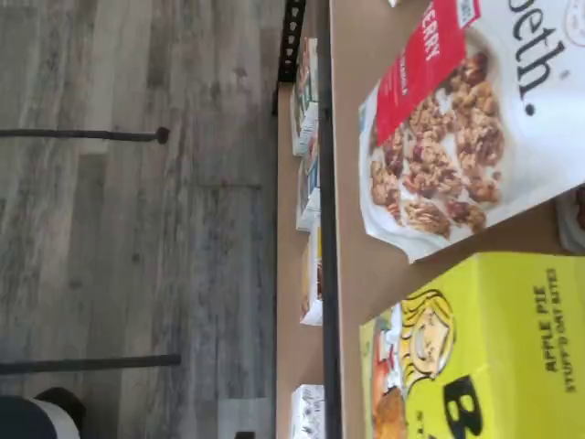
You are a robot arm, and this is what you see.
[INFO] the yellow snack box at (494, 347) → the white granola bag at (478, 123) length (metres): 0.11
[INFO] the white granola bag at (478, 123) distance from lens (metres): 0.24
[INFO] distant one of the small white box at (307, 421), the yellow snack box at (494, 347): small white box
